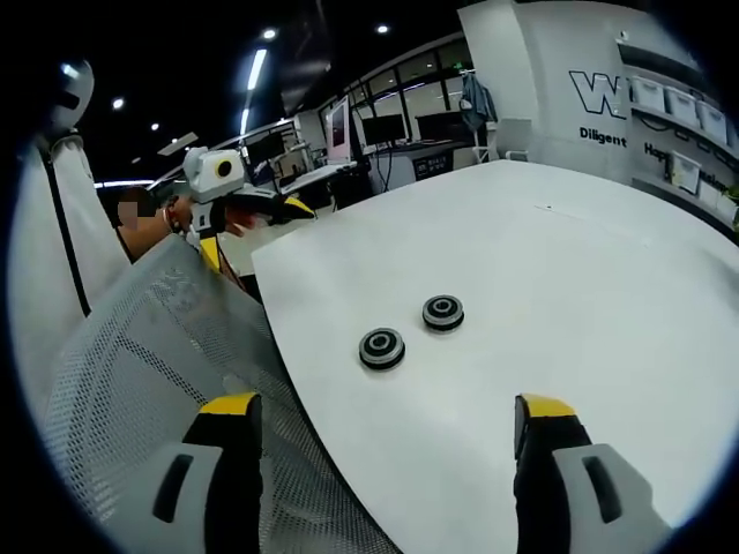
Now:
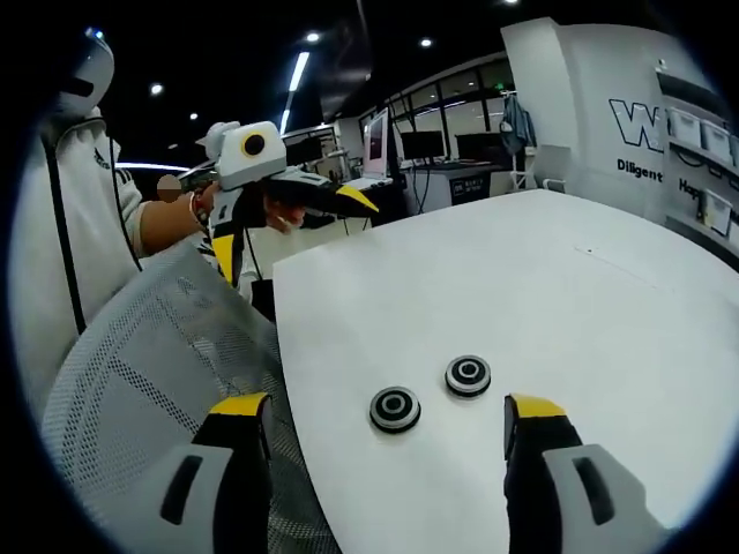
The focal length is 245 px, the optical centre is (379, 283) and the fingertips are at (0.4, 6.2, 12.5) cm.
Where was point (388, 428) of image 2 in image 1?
[376, 364]
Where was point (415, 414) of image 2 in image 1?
[400, 349]
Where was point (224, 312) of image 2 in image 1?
[214, 296]
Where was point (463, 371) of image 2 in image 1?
[437, 307]
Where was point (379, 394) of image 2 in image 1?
[366, 336]
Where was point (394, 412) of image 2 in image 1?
[380, 348]
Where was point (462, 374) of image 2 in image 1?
[437, 310]
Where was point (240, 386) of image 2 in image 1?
[236, 369]
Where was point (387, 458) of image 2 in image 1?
[379, 392]
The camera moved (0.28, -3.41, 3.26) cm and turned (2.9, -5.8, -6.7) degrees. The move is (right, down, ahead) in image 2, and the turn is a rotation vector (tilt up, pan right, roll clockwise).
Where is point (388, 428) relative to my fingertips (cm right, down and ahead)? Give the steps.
Same point in image 1: (376, 364)
Lens distortion: too large to triangulate
Depth ~ 17.4 cm
Right of the camera ~ 0.7 cm
Down from the camera ~ 11.8 cm
Offset = (right, down, depth) - fingertips = (0.7, 11.8, 17.4) - (0.4, 6.2, 12.5) = (0.3, 5.6, 4.9) cm
Between the fingers? no
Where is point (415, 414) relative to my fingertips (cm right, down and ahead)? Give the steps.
Same point in image 1: (400, 349)
Lens distortion: too large to triangulate
Depth ~ 17.9 cm
Right of the camera ~ 2.9 cm
Down from the camera ~ 10.8 cm
Offset = (right, down, depth) - fingertips = (2.9, 10.8, 17.9) - (0.4, 6.2, 12.5) = (2.5, 4.6, 5.4) cm
Between the fingers? no
